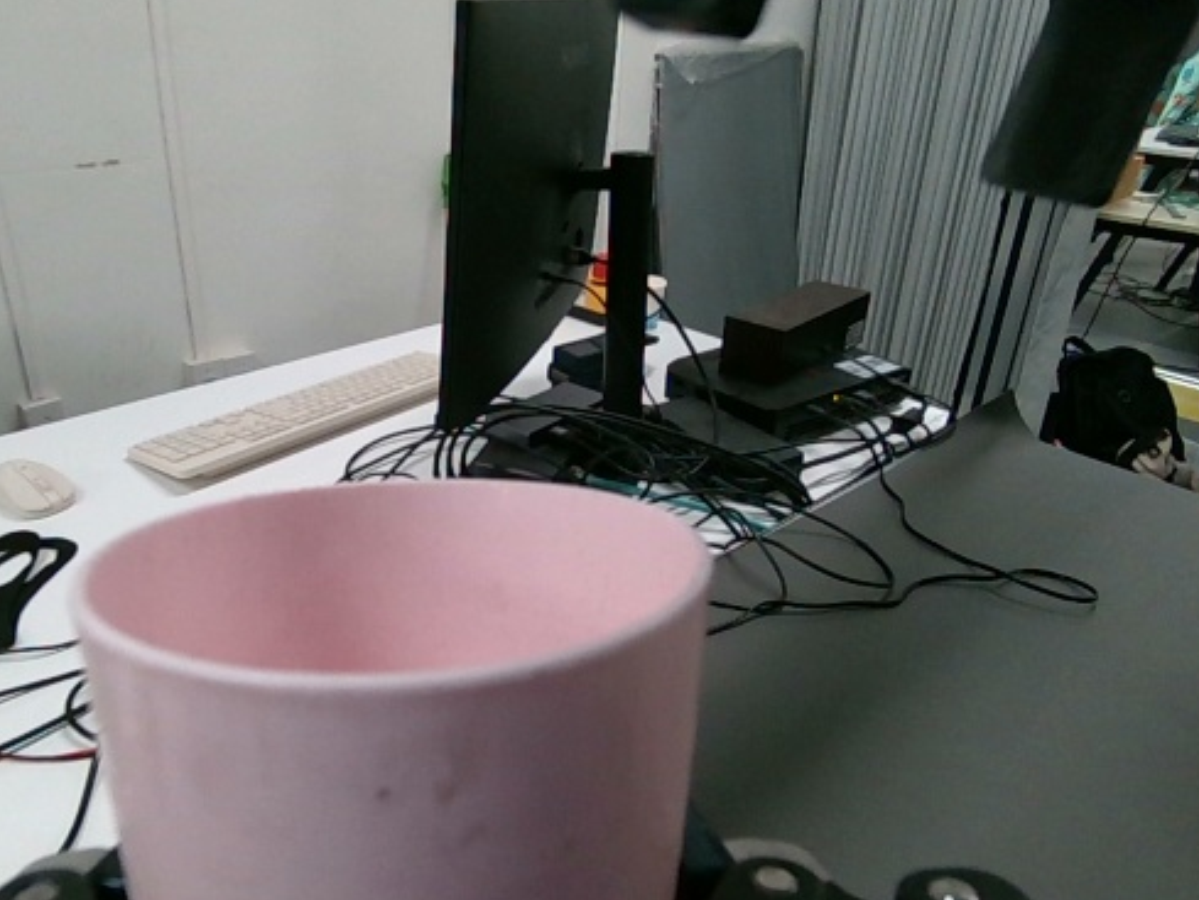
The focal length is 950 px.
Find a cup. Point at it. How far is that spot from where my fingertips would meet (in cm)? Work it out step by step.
Where the fingertips would meet: at (438, 823), depth ≈ 16.4 cm
Cup: at (405, 776), depth ≈ 8.0 cm
Ahead = object depth − fingertip depth = 8.0 − 16.4 = -8.4 cm
Right of the fingertips ≈ 0.3 cm
Down from the fingertips ≈ -3.6 cm
Total distance = √(ahead² + right² + down²) = √((-8.4)² + 0.3² + (-3.6)²) = 9.1 cm
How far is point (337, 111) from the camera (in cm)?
236.5
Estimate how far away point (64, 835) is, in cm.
58.3
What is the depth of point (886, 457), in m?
1.05
